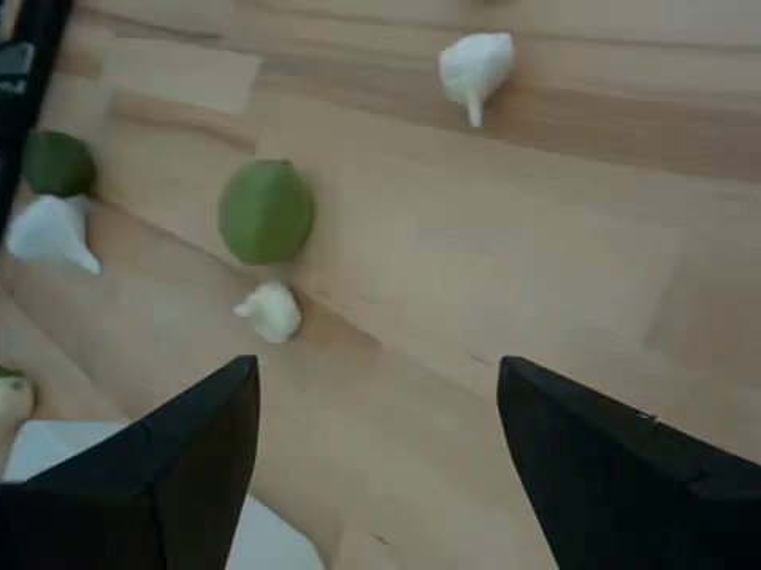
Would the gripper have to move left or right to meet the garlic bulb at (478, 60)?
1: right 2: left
1: right
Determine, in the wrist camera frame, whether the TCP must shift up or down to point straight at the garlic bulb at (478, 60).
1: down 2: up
2: up
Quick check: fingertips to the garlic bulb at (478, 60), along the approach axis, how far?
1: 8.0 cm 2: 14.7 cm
2: 14.7 cm
